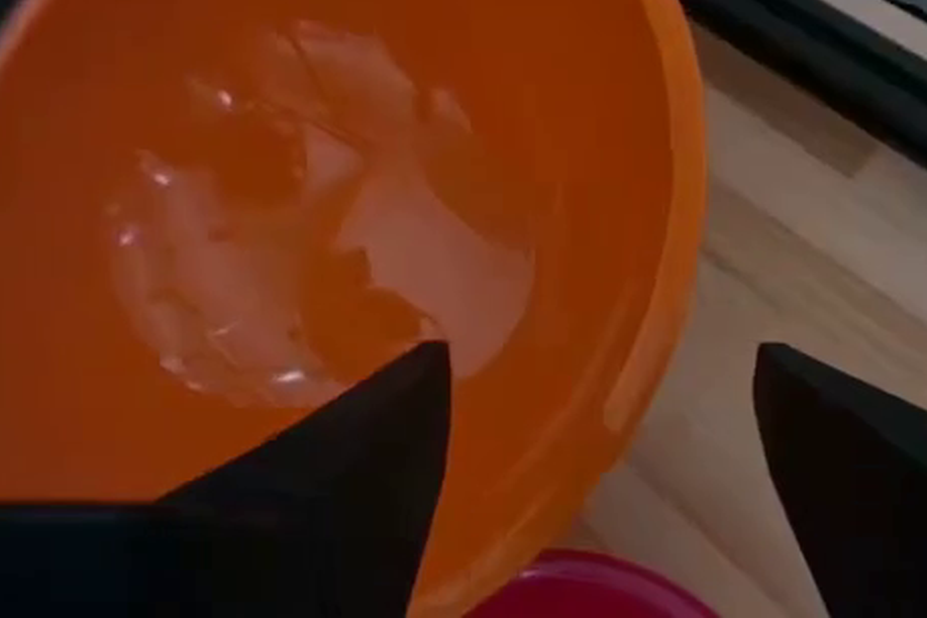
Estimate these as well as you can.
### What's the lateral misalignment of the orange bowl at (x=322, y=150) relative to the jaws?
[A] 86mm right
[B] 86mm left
B

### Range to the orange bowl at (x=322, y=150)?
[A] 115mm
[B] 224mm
B

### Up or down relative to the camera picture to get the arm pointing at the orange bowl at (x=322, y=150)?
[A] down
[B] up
B

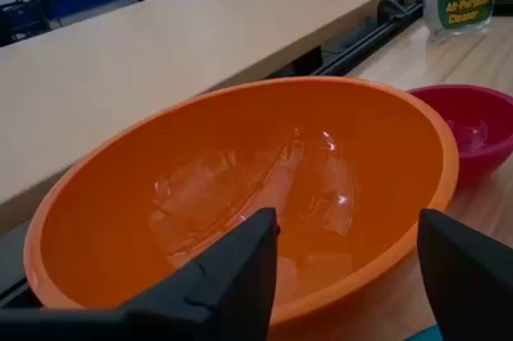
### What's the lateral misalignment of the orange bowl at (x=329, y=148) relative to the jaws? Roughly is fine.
3mm left

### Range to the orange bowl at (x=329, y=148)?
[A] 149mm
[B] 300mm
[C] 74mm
B

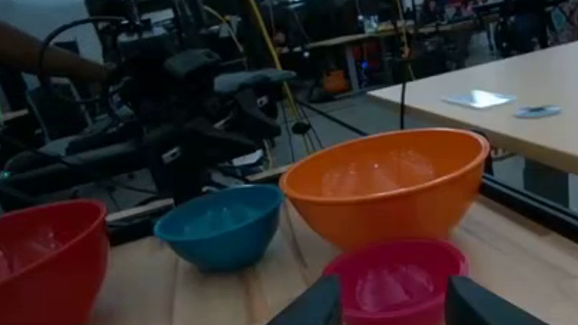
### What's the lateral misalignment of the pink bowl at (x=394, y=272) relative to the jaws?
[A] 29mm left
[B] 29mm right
B

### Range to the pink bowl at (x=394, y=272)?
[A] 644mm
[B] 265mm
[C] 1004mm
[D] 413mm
D

